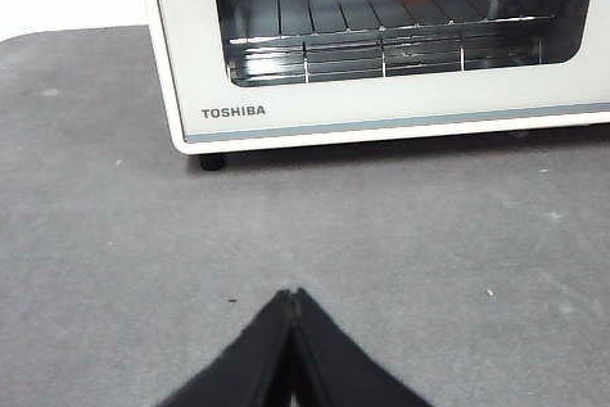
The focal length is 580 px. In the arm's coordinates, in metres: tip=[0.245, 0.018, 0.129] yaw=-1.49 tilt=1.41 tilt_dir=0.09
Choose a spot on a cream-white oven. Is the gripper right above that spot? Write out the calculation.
Cream-white oven: at (409, 121)
Going straight down, the gripper lands: below the image
Error right in the image: about 0.074 m
Error up in the image: about 0.270 m
Image right, in the arm's axes = (cos(yaw), sin(yaw)) = (cos(-1.49), sin(-1.49)) = (0.081, -0.997)
Image up, in the arm's axes = (-sin(yaw), cos(yaw)) = (0.997, 0.081)
Move = error right * image right + error up * image up = 0.074 * (0.081, -0.997) + 0.270 * (0.997, 0.081) = (0.275, -0.052) m
Goal = tip + move = (0.245, 0.018) + (0.275, -0.052) = (0.520, -0.034) m
Distance to move = sqrt(0.275^2 + (-0.052)^2) = 0.280 m
Lined up (within 0.02 m)? 0.280 >= 0.02, so no
